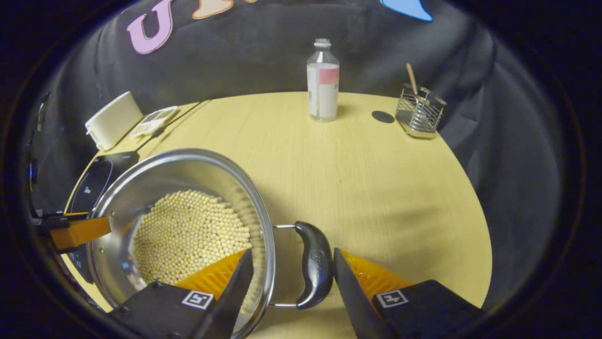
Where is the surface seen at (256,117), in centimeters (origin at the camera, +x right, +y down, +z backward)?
(-10.0, -13.5, -38.4)

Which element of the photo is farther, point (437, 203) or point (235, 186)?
point (437, 203)

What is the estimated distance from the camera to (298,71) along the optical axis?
0.422 metres

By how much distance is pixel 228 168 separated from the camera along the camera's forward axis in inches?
6.57

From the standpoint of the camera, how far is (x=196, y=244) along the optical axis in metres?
0.179

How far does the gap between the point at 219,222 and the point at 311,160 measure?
6.55 inches

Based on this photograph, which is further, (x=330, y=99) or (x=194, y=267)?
(x=330, y=99)

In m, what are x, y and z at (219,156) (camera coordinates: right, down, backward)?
(-0.086, -0.017, -0.176)

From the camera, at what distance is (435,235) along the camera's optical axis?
174 millimetres

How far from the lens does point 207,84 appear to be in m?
0.447

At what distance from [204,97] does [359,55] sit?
0.489 m

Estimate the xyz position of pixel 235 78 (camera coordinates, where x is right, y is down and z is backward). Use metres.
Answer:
(-0.186, -0.306, -0.437)

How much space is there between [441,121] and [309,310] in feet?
2.230

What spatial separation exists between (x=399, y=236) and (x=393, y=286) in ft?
0.418

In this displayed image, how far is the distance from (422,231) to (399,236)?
0.124 feet

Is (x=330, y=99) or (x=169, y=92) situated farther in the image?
(x=169, y=92)

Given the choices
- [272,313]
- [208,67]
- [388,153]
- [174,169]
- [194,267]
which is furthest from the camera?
[208,67]

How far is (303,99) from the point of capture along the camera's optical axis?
1.437 ft

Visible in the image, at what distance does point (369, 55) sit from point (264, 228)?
0.502 m

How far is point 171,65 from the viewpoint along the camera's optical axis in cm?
36.0

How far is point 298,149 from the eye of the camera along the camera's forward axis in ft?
0.976

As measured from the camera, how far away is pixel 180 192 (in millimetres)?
221

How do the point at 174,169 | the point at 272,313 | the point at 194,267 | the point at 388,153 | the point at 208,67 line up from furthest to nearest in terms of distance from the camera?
1. the point at 208,67
2. the point at 388,153
3. the point at 174,169
4. the point at 194,267
5. the point at 272,313
